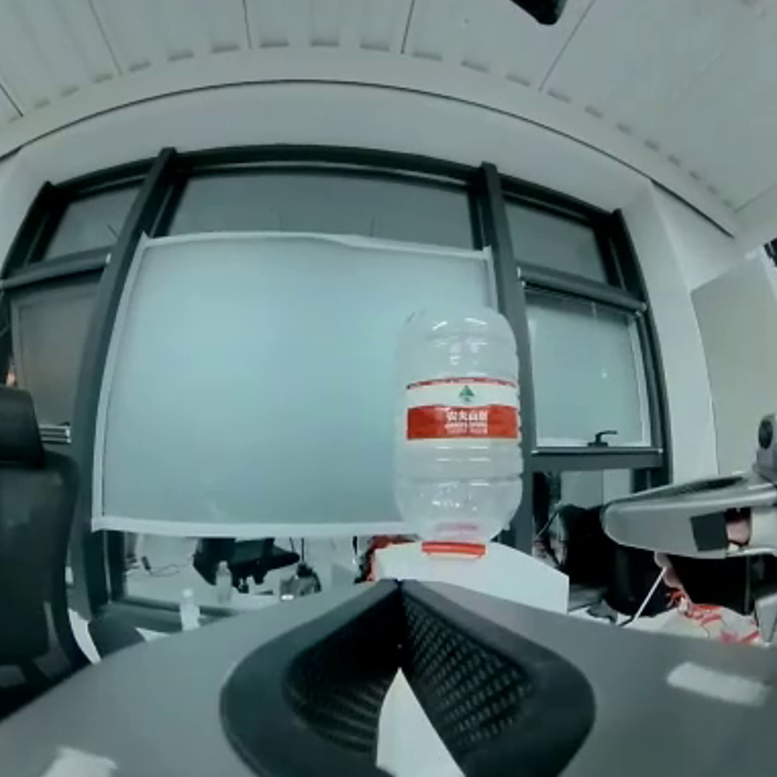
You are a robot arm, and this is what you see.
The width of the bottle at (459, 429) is 20 cm.
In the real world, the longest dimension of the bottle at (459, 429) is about 40 cm.
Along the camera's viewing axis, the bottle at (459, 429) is 47 cm out.
